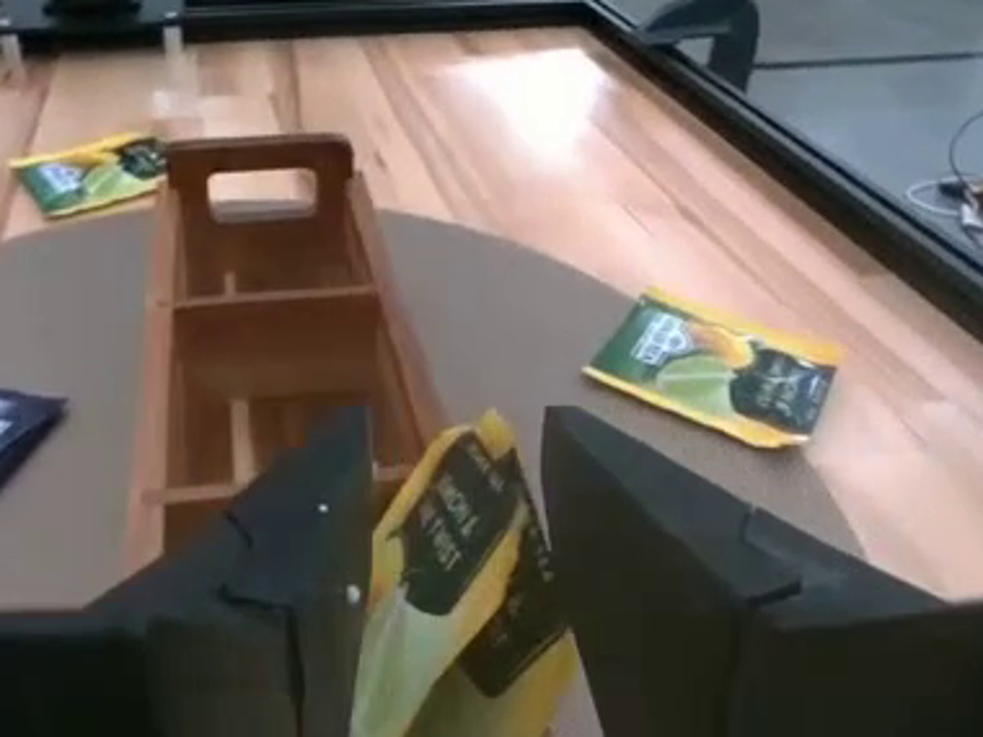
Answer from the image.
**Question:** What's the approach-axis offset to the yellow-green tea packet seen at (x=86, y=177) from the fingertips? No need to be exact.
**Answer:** 31 cm

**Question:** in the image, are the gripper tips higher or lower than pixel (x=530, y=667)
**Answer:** higher

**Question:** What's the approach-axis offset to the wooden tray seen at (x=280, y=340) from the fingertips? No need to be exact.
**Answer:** 15 cm

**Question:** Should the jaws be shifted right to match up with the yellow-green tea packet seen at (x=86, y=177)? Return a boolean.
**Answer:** false

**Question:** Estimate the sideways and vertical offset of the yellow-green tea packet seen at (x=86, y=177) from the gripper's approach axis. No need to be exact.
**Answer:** left: 16 cm, then down: 4 cm

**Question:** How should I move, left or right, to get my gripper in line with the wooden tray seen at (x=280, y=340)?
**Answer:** left

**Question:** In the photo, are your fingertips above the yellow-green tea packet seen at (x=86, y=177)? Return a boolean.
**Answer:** false

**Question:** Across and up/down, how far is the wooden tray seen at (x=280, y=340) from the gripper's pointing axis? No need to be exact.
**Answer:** left: 5 cm, then down: 5 cm

